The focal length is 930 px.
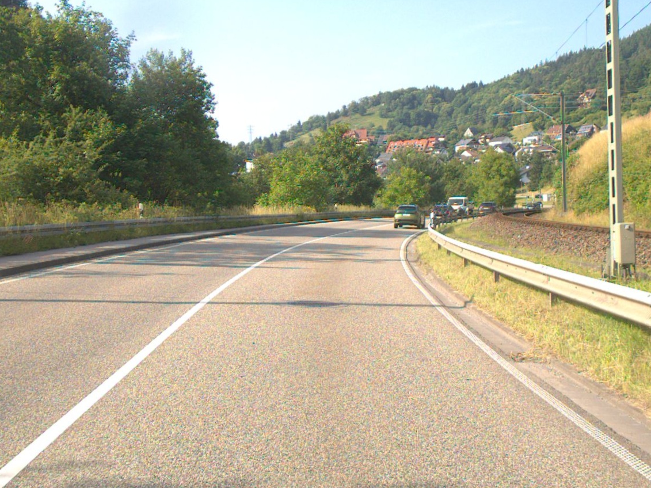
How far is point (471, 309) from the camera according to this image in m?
14.7

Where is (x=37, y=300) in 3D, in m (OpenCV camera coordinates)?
(-4.43, 0.82, 14.29)

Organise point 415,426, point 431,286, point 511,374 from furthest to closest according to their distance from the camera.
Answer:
point 431,286 > point 511,374 > point 415,426

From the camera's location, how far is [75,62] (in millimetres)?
44637

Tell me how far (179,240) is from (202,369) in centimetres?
2542

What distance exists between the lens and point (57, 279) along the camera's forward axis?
17.7 meters

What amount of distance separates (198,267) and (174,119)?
92.9 ft

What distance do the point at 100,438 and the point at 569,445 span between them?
10.3 ft

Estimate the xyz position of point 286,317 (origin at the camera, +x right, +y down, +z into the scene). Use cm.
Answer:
(-54, 97, 1305)

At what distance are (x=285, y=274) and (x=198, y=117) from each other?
2979cm

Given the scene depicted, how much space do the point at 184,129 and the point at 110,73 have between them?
5985 mm

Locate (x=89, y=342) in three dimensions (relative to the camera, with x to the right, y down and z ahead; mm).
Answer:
(-2622, 1037, 10323)

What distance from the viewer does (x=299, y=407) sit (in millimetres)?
7365

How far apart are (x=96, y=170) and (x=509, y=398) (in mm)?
35942

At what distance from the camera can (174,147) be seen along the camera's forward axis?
43381mm

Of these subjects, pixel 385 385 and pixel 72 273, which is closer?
pixel 385 385

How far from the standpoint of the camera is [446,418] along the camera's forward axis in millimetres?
6958

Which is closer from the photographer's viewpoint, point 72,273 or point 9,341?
point 9,341

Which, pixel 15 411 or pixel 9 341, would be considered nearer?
pixel 15 411

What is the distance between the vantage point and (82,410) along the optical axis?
7.00 metres

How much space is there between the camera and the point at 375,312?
1393 cm

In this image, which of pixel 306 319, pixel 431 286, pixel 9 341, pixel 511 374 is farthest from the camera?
pixel 431 286

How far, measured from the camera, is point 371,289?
17.7 m
